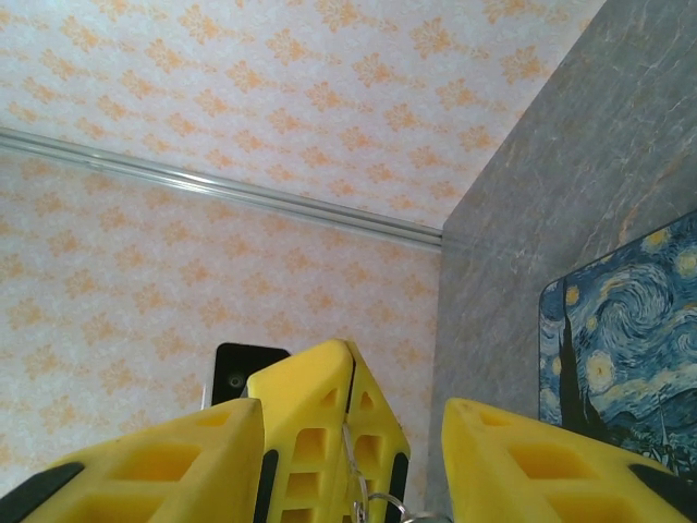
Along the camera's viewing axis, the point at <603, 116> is 41 centimetres out.
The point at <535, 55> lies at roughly 54 centimetres from the camera.
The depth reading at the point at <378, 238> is 92 centimetres.
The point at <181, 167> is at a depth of 88 centimetres.
